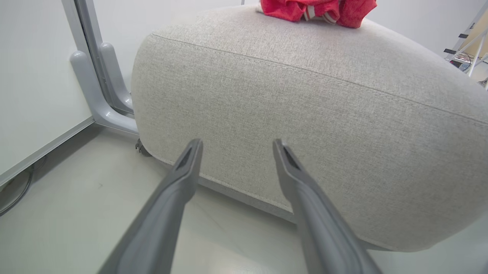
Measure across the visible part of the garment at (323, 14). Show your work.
True size ≈ 15.7 cm
Opposite edges: (264, 14), (367, 14)
Apparent size = 367 − 264 = 103 px
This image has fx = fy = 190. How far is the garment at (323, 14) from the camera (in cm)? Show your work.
Distance = focal length × true size ÷ apparent size = 190 × 15.7 ÷ 103 = 29.0 cm
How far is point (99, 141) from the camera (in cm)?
51.7
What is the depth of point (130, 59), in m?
0.546
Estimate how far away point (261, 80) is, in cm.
21.8
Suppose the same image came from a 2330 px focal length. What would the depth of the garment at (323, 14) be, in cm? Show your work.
Distance = focal length × true size ÷ apparent size = 2330 × 15.7 ÷ 103 = 355.2 cm
